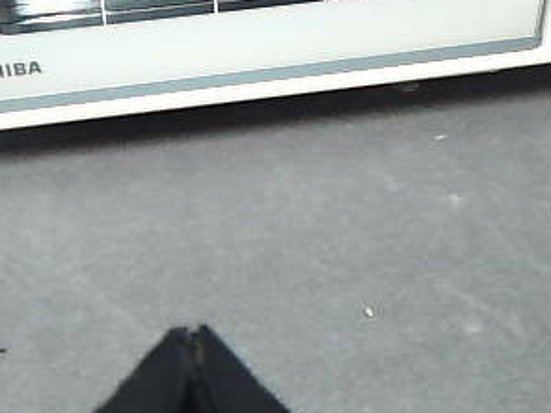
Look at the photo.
What depth would a depth sensor at the camera report for the spot at pixel <110, 95>?
[A] 38 cm
[B] 17 cm
A

Estimate how far the spot at pixel <473, 170> lies from the spot at pixel <276, 257> in the physical scene.
[A] 5 cm
[B] 11 cm
B

How far is the spot at pixel <449, 252> from me, looking through this camera?
[A] 68 cm
[B] 17 cm
[C] 34 cm
C

Can you tell how much farther the camera is from the spot at pixel <254, 198> than from the spot at pixel <468, 371>?
[A] 15 cm
[B] 8 cm
B

is the spot at pixel <473, 170> further away than 25 cm from cam
[A] No
[B] Yes
B

